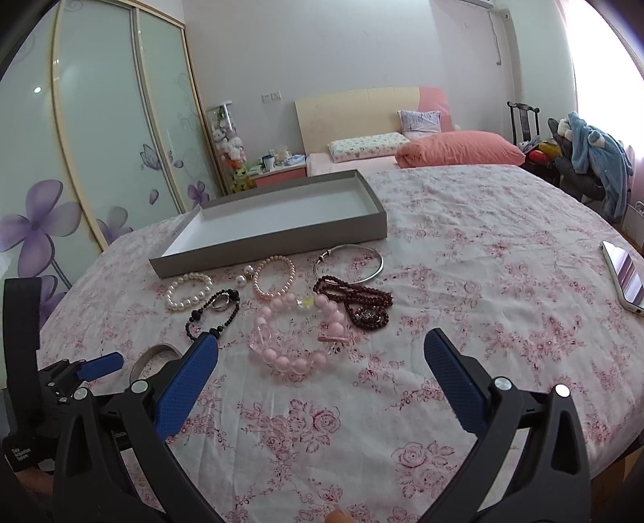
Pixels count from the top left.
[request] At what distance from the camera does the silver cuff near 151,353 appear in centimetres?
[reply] 19.5
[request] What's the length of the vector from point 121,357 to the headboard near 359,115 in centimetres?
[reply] 234.7
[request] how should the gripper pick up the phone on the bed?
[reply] gently, by its side edges
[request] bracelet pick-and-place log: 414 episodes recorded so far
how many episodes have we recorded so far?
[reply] We have recorded 414 episodes so far.
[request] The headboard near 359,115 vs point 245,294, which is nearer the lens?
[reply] point 245,294
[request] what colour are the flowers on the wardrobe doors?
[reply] The flowers on the wardrobe doors are purple.
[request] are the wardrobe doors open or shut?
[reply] shut
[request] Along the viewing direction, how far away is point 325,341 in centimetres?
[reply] 16.7
